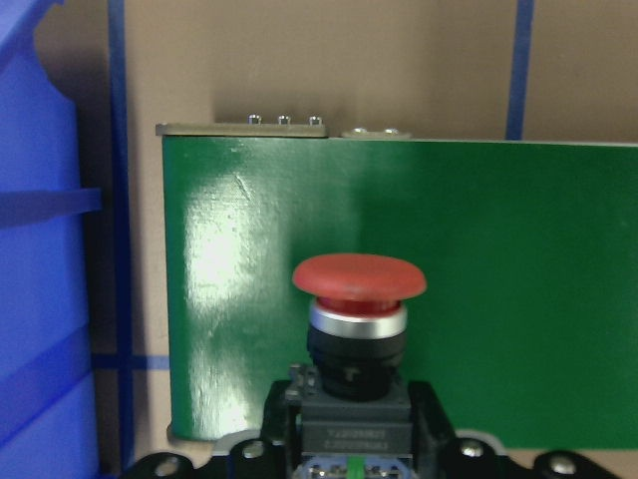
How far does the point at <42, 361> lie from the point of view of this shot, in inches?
9.6

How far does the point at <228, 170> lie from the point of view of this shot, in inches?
8.5

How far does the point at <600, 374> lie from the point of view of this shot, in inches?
9.0

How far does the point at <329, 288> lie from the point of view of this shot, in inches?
5.0

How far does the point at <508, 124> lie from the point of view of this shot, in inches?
11.0

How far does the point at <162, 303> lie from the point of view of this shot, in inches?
11.7

